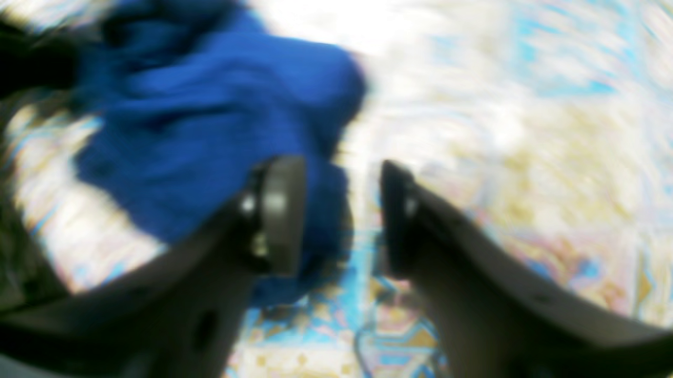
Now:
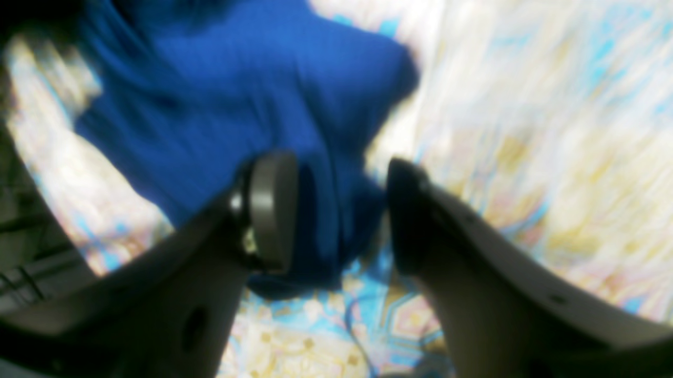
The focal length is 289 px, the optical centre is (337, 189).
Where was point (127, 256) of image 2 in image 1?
hidden
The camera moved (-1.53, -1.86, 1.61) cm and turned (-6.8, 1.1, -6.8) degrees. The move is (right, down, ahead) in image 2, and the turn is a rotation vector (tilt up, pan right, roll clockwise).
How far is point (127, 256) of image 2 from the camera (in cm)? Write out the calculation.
In image 1: hidden, so can't triangulate
Estimated depth ≈ 23.2 cm
